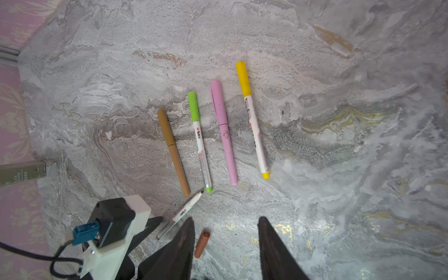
fingers to the brown cap forward along the tool axis: 8.3 cm
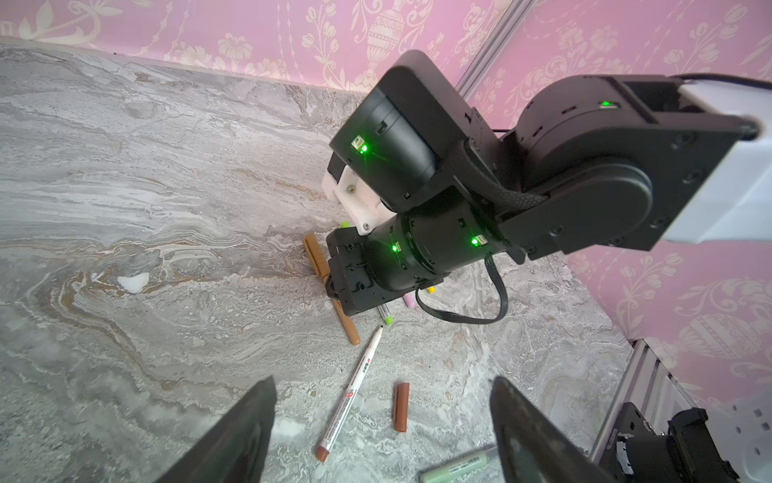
fingers to the uncapped white pen forward along the tool axis: 11.9 cm
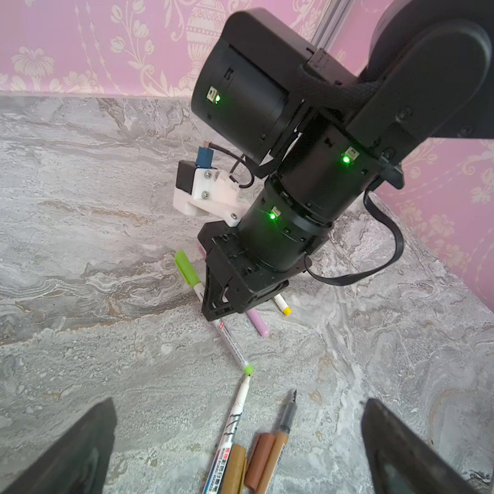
fingers to the uncapped brown pen at 280,442 forward along the tool axis: 9.6 cm
